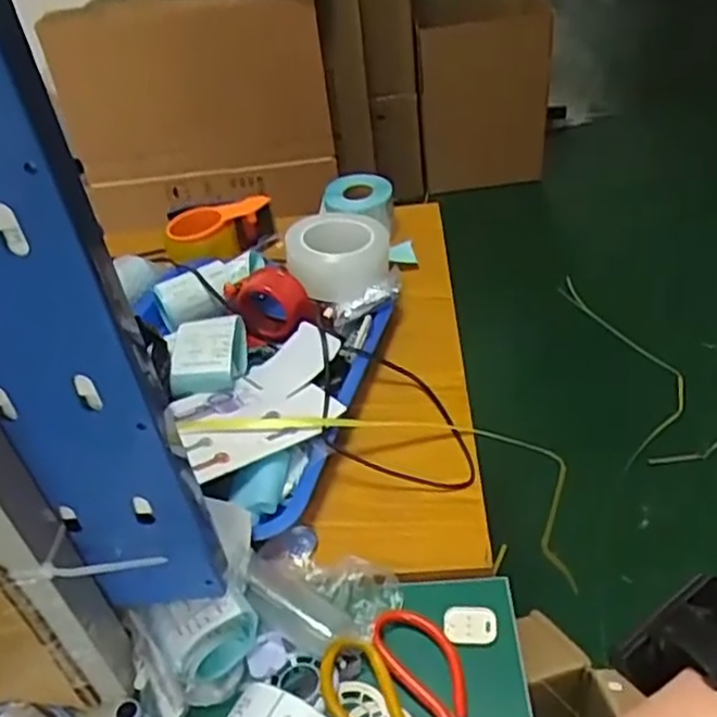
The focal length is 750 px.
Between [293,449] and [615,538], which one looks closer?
[293,449]

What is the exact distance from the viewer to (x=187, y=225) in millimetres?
999

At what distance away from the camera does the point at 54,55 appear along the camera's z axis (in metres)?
2.25

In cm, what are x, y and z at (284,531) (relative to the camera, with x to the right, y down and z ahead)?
(-6.4, 14.9, 64.8)

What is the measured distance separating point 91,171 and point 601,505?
6.597ft

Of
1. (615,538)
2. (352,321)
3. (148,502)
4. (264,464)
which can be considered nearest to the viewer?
(148,502)

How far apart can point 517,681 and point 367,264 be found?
46.4 centimetres

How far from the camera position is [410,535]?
657 millimetres

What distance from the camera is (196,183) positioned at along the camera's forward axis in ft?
7.03

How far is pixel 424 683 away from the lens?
564 mm

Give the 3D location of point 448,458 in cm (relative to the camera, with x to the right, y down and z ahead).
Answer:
(8.4, 9.5, 70.9)

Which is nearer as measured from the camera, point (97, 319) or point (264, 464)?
point (97, 319)

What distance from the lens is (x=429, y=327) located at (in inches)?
33.79

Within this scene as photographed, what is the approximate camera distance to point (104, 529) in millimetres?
506

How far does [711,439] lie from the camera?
1629 mm

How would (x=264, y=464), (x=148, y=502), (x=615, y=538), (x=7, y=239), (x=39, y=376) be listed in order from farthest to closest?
(x=615, y=538) > (x=264, y=464) > (x=148, y=502) > (x=39, y=376) > (x=7, y=239)

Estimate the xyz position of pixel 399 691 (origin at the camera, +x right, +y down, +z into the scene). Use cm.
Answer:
(3.0, 24.4, 55.2)

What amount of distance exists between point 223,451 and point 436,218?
50.2cm

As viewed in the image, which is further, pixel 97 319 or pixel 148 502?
pixel 148 502

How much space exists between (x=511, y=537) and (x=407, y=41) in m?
1.58

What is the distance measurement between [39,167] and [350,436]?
0.44 m

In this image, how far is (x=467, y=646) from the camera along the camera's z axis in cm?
57.9

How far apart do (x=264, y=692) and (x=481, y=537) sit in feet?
0.76
